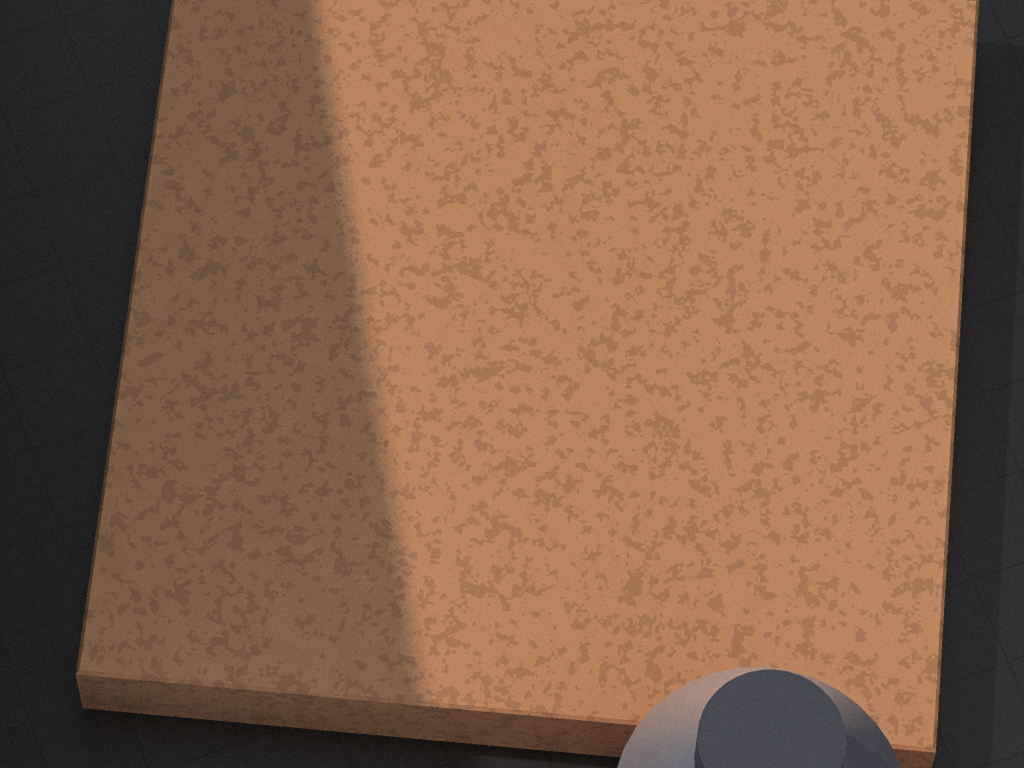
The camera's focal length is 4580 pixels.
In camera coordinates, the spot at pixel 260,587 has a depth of 1046 millimetres.
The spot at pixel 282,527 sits 1053 millimetres from the camera.
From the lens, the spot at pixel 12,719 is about 1057 millimetres away.
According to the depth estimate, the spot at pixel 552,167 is 1093 millimetres from the camera.
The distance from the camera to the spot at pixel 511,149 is 1095 millimetres.
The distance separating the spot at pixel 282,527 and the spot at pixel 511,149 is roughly 112 millimetres.
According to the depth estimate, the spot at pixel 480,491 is 1057 millimetres from the camera.
